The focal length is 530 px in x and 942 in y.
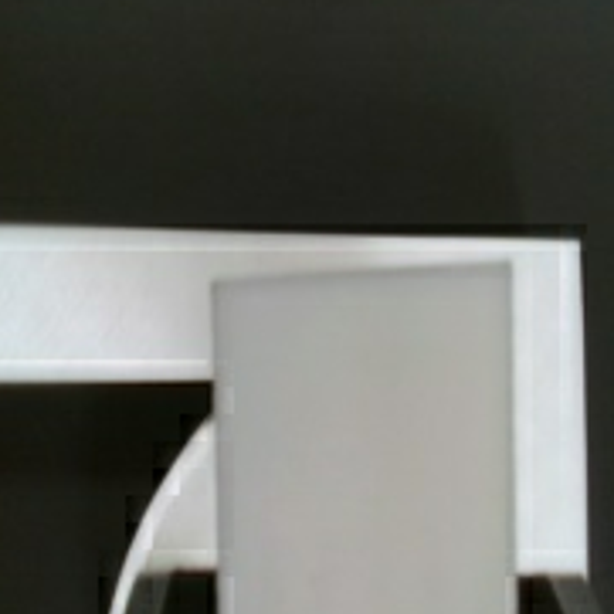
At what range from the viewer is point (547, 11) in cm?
17.2

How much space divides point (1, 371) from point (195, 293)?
46 mm

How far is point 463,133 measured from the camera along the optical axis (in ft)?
0.554

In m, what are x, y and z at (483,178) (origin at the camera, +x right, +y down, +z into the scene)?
(0.056, -0.023, 0.169)

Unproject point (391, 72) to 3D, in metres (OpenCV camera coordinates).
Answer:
(0.026, -0.041, 0.167)

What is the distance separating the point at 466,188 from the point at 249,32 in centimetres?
7.3

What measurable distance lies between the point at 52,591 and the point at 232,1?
111mm

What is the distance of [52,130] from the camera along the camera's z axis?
6.26 inches

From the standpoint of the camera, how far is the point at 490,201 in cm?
16.9

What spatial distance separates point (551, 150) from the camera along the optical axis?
171mm

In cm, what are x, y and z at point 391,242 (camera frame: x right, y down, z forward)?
(2.2, -0.9, 13.9)

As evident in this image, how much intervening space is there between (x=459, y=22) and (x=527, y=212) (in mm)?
40

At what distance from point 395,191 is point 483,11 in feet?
0.141

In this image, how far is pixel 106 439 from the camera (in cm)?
15.9

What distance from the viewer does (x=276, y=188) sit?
164mm

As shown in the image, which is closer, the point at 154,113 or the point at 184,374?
the point at 184,374

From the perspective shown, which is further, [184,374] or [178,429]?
[178,429]

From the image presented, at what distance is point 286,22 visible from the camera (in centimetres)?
16.5

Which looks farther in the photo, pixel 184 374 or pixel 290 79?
pixel 290 79

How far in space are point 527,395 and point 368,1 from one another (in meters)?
0.082

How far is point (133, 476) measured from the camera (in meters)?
0.159
